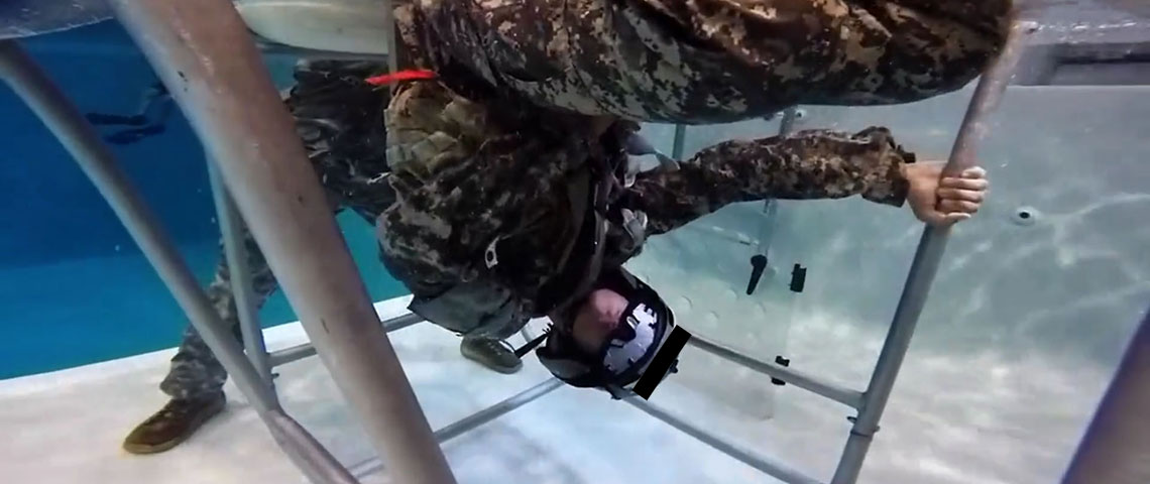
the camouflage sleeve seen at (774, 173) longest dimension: 0.6 m
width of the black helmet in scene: 0.2 m
